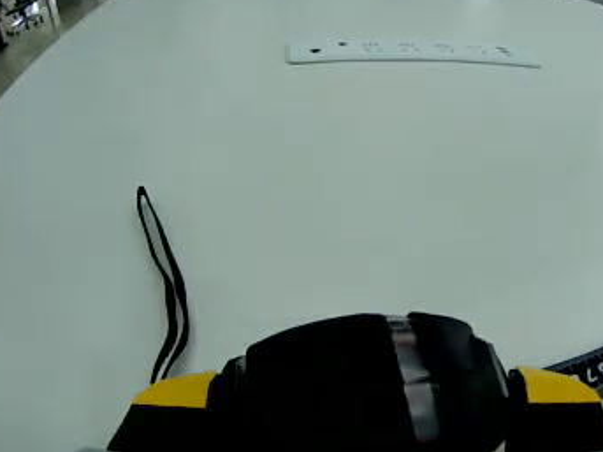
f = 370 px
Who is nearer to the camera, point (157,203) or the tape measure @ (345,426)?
the tape measure @ (345,426)
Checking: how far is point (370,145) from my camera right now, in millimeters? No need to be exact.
253 millimetres
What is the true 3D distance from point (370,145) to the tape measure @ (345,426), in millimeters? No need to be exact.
208 millimetres
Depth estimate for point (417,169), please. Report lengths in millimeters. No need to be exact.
234 millimetres
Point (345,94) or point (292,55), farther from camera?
point (292,55)
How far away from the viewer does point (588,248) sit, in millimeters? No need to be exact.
179 millimetres
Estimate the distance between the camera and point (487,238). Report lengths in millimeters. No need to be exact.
193 millimetres
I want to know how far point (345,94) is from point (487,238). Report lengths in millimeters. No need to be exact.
177 millimetres
